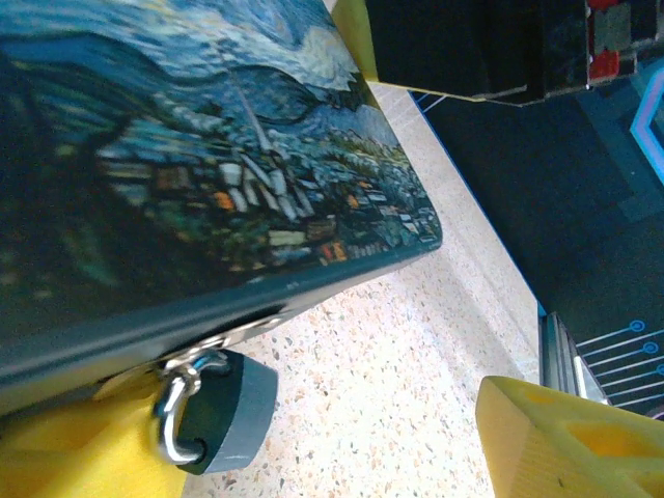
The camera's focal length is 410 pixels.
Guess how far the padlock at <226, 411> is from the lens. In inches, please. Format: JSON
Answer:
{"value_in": 3.4}
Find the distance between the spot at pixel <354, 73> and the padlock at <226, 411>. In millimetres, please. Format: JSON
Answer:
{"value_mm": 93}
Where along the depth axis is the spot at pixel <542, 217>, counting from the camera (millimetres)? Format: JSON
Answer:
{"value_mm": 589}
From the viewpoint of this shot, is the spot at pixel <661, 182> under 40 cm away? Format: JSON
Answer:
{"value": false}
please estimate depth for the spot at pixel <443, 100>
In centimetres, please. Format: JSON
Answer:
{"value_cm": 60.6}
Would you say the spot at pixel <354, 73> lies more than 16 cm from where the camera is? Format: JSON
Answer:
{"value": false}
